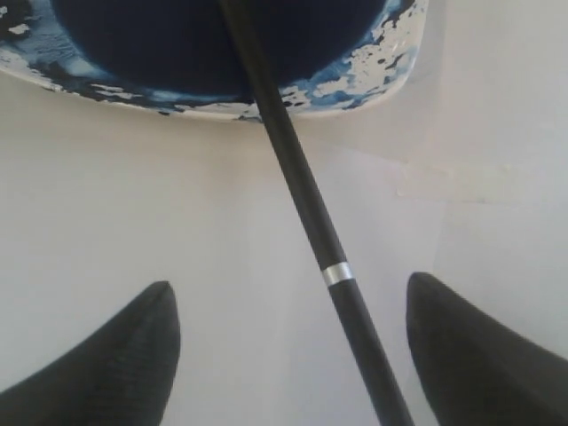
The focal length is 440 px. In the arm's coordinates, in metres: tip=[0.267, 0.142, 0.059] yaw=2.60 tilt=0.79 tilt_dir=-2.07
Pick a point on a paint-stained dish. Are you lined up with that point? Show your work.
Paint-stained dish: pixel (69, 46)
Where the gripper would land if it went straight down: (288, 342)
Gap right in the image ≈ -0.117 m
Gap up in the image ≈ 0.148 m
Image right, in the arm's axes = (cos(yaw), sin(yaw)) = (cos(2.60), sin(2.60)) = (-0.857, 0.516)
Image up, in the arm's axes = (-sin(yaw), cos(yaw)) = (-0.516, -0.857)
Move = gap right × image right + gap up × image up = -0.117 × (-0.857, 0.516) + 0.148 × (-0.516, -0.857) = (0.024, -0.187) m
New position = tip + move = (0.267, 0.142) + (0.024, -0.187) = (0.291, -0.045) m
Length of the move = √(0.024² + (-0.187)²) = 0.189 m
Lined up (within 0.02 m)? 0.189 ≥ 0.02, so no
